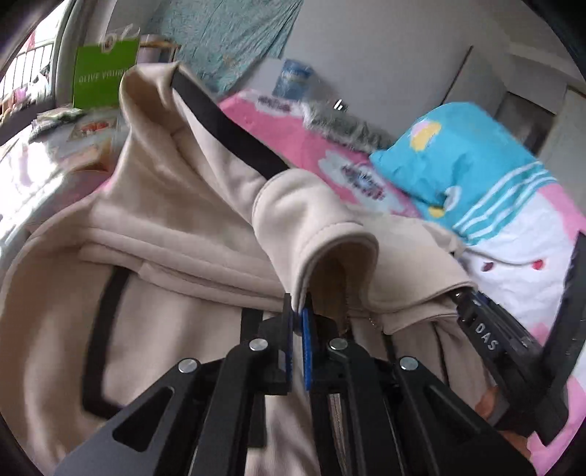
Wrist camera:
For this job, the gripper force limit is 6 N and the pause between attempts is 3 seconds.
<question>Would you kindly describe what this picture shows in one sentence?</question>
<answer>A black gripper pinches a fold of a beige garment with black stripes, with colourful pink, white and blue fabric and a green bag behind it.</answer>
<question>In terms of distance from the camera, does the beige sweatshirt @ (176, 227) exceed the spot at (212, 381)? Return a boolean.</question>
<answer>True</answer>
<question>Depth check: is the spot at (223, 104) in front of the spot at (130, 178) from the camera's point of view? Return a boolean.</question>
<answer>False</answer>
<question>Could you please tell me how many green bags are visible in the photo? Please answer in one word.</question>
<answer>One</answer>
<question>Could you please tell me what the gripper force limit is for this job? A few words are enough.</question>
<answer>6 N</answer>
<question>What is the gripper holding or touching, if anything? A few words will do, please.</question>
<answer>A beige garment with black stripes</answer>
